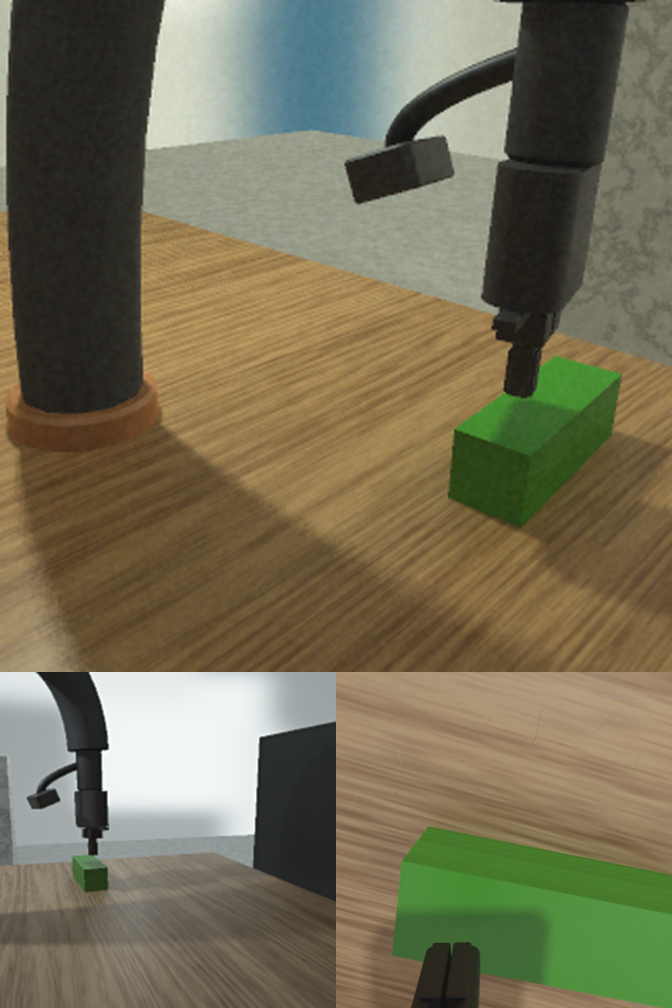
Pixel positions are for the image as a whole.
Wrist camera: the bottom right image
Is the surface at 464,808 or is the block at 564,920 the farther one from the camera?
Answer:
The surface at 464,808.
Is the surface at 390,988 or is the surface at 443,749 the farther one from the camera?
Answer:
The surface at 390,988.
Check whether the distance from the camera to the surface at 643,735 exceeds 13 inches.
Answer:
No.
At what distance from the camera does the surface at 372,729 appear? I need it in inches.
Answer:
~5.7 inches.
Compute the depth of the surface at 497,728 in camera coordinates. I need it in inches.
Answer:
~5.6 inches.
Along the viewing direction, how far away is the surface at 623,991? I need it in inches.
Answer:
~5.4 inches.
